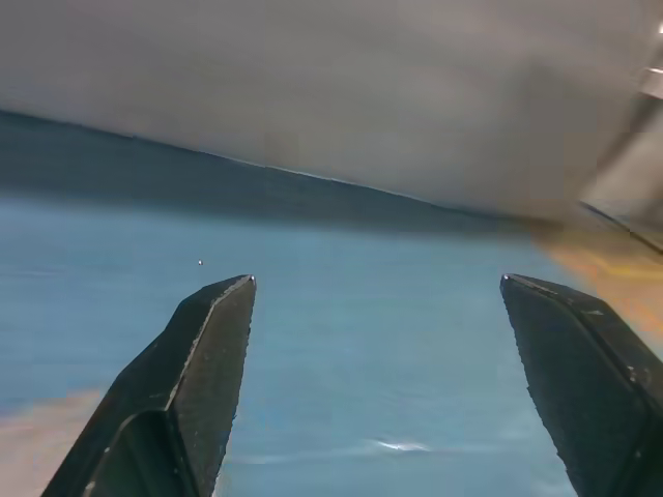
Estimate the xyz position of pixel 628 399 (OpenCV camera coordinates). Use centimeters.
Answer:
(4.6, 2.3, 6.2)

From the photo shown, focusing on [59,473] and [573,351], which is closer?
[59,473]

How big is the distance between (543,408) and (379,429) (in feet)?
0.612

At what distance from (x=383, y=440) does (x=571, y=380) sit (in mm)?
194

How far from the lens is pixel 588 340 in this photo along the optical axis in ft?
0.233

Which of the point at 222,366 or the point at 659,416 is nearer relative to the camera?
the point at 659,416

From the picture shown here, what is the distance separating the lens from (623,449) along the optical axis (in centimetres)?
6.3

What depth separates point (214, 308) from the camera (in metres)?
0.079

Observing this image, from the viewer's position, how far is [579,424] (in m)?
0.072

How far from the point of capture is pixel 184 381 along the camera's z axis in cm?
6.4

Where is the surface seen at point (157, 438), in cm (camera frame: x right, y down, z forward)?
(-2.6, 2.8, 6.1)

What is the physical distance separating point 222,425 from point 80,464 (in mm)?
28

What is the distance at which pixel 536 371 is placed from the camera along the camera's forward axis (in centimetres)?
8.7

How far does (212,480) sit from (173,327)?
29 millimetres

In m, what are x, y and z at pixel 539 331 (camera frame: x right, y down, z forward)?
(0.045, 0.017, 0.087)

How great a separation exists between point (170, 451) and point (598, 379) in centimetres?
7.1

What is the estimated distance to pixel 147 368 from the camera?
6.6 centimetres

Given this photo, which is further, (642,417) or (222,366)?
(222,366)

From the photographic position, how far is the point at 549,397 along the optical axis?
0.082 m

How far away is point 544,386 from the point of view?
0.084m

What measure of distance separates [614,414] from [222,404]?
2.69 inches
